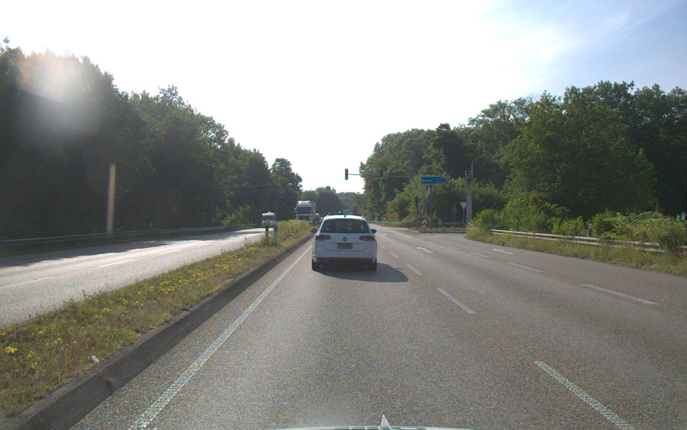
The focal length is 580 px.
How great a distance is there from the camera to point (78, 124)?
40758mm

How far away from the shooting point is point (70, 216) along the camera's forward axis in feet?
137

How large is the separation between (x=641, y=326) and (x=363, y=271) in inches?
337

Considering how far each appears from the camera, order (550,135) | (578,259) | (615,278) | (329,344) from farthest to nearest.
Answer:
(550,135), (578,259), (615,278), (329,344)

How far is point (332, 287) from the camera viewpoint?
1220 cm

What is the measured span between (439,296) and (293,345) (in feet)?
15.7

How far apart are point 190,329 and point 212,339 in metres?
0.55

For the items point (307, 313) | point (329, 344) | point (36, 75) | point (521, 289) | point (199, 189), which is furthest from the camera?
point (199, 189)

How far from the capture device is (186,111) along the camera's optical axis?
64134 mm

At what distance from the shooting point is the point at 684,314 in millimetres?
9408

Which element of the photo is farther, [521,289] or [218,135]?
[218,135]

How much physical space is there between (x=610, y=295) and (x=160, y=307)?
879cm

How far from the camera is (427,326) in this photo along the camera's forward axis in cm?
799

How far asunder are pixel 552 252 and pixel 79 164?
32.7m

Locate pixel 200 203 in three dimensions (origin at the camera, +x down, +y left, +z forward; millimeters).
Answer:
(-977, 18479, 71757)

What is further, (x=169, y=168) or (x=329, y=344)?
(x=169, y=168)

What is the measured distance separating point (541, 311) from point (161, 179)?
4922 cm

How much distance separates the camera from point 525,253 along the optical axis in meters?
25.0

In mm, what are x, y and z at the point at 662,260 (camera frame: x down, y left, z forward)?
(1437, -9674, 17808)

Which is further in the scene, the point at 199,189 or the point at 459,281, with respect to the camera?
the point at 199,189

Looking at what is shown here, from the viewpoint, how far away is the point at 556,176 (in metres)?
42.1

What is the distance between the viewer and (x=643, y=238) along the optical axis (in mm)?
19945

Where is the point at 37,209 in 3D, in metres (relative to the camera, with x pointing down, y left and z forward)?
(-0.11, 21.07, 39.04)
